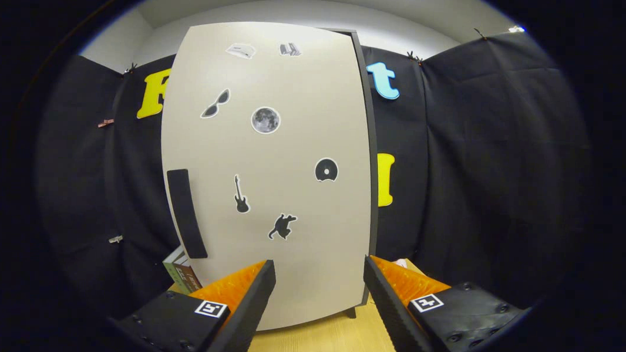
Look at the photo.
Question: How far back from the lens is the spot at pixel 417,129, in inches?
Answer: 45.7 in

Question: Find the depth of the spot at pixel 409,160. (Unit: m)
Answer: 1.155 m

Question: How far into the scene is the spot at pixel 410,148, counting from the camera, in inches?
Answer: 45.4 in

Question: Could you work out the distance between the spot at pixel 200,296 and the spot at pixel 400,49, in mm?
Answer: 1893 mm

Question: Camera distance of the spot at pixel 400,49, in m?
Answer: 1.166 m

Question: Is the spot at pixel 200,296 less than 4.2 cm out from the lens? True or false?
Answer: false

